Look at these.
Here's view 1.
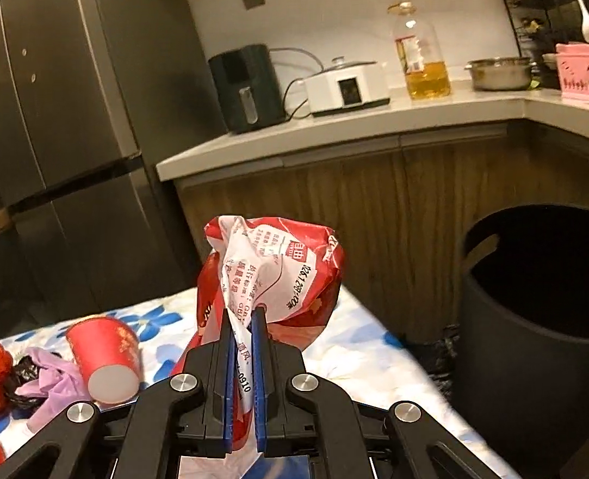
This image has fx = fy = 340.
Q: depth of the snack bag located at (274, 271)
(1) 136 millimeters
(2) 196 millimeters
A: 1
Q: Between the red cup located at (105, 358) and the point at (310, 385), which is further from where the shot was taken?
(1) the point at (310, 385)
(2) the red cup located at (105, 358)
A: 2
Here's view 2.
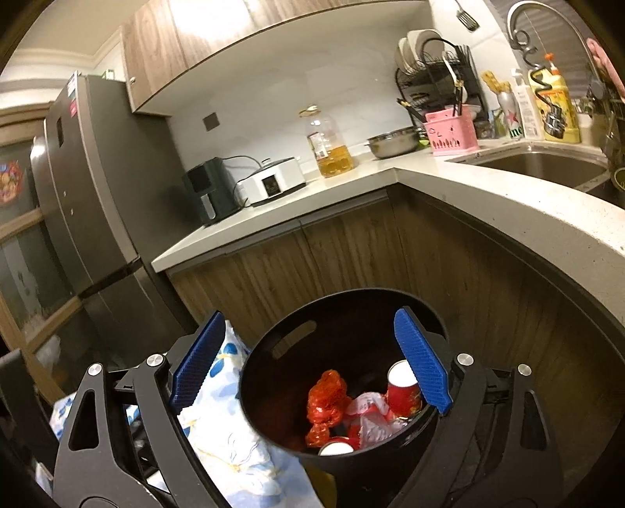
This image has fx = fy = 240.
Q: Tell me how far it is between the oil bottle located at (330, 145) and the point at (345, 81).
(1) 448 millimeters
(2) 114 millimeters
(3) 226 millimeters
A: 1
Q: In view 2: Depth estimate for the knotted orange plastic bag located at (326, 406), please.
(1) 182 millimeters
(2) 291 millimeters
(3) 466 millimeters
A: 2
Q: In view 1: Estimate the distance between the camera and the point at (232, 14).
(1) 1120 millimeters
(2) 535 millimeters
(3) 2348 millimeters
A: 1
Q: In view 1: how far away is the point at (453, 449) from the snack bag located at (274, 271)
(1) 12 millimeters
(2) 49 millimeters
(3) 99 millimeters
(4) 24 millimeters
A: 3
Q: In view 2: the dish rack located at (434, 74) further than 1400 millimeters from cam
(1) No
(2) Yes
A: 1
